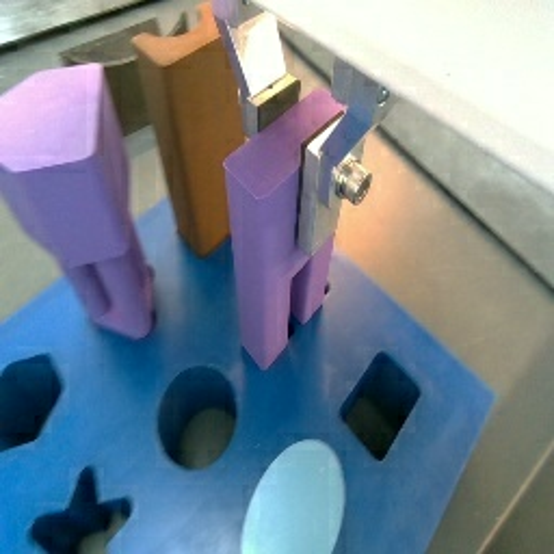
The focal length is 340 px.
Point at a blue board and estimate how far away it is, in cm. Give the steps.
Location: (104, 418)
Edge pixels: (59, 378), (475, 378)
Apparent size = 475 - 59 = 416 px
Physical size ≈ 23.5 cm
Depth = focal length × physical size / apparent size = 340 × 23.5 / 416 = 19.2 cm
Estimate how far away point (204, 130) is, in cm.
18.1
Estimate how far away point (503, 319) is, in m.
0.265
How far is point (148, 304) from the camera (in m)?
0.197
